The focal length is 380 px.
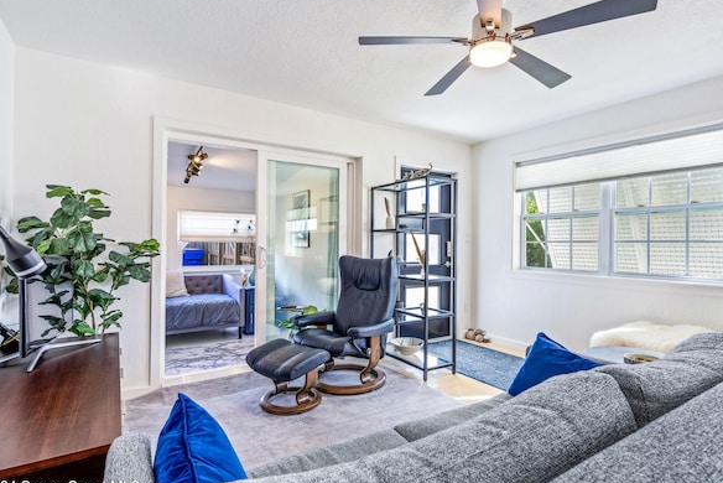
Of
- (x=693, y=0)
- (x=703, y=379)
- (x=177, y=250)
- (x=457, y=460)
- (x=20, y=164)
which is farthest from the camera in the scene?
(x=177, y=250)

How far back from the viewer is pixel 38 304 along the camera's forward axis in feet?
6.95

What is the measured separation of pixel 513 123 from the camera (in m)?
4.03

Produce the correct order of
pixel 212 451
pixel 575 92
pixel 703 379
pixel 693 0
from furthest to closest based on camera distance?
pixel 575 92 > pixel 693 0 > pixel 703 379 > pixel 212 451

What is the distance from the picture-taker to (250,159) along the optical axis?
501 centimetres

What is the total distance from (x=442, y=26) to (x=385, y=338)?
2.48 metres

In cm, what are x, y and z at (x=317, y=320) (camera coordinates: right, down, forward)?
(-38, 69, 332)

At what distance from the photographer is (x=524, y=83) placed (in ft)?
9.94

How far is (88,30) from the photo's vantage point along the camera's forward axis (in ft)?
7.82

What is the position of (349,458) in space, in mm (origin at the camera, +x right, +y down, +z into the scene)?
(-39, 720, 1257)

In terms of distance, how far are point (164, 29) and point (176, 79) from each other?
2.55 ft

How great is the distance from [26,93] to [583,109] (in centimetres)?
450

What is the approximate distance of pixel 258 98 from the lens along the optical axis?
344 cm

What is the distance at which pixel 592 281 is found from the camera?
366 cm

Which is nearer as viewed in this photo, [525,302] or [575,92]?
[575,92]

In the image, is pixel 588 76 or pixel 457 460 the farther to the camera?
pixel 588 76

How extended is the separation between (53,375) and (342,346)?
1.74 m

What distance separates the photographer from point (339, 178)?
13.4 ft

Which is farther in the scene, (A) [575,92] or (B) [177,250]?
(B) [177,250]

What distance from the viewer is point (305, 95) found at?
336cm

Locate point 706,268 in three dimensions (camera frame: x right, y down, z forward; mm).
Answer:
(2809, 218, 3070)

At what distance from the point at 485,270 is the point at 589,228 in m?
1.28

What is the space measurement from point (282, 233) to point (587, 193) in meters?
3.08
